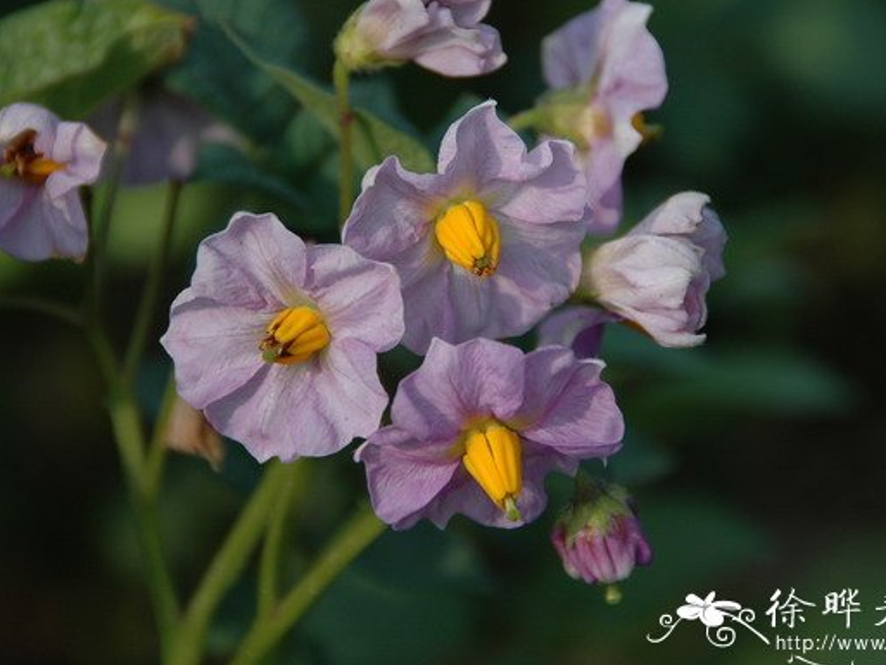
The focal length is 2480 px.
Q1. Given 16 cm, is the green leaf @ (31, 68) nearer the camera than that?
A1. no

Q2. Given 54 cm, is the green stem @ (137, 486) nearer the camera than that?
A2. yes

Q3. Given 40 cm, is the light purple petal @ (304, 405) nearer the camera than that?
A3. yes

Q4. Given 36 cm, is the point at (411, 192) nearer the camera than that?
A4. yes

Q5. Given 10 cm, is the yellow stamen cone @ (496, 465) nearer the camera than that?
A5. no

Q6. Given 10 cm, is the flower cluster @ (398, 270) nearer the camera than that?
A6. no

